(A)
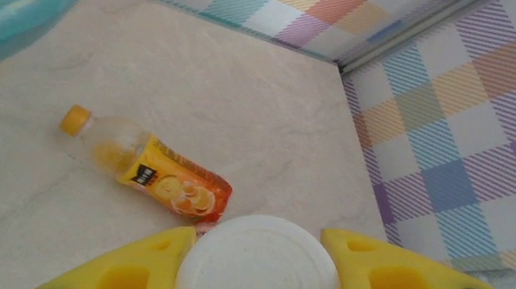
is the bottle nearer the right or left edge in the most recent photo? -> left
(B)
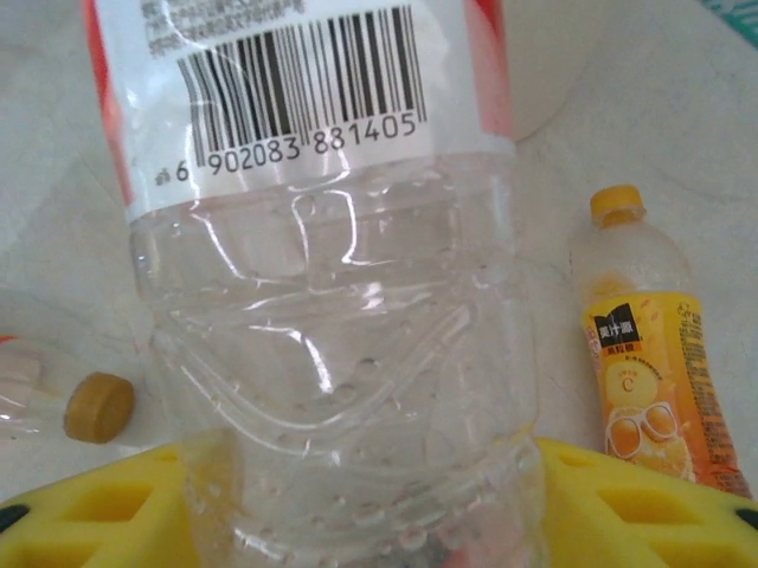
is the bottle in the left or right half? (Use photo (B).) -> right
